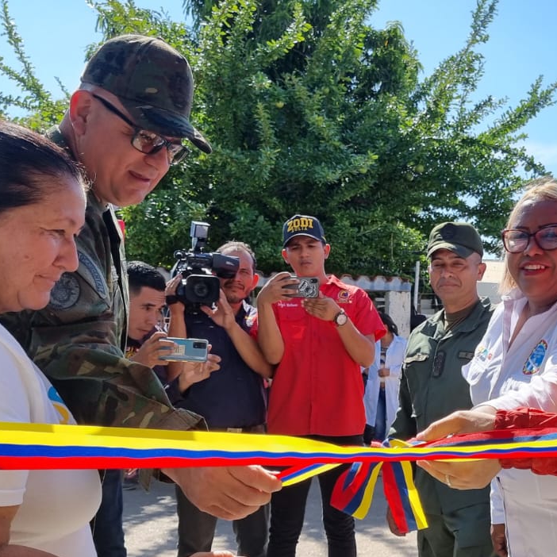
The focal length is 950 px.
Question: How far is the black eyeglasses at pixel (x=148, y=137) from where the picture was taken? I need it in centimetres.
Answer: About 158.2 cm

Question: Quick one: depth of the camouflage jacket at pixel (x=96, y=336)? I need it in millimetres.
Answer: About 1403 mm

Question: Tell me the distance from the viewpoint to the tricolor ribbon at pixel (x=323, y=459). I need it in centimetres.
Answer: About 104.7 cm

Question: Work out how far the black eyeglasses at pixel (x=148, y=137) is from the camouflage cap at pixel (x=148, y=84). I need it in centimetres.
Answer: About 8.6 cm

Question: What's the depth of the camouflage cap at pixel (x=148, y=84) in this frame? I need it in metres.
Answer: About 1.557 m

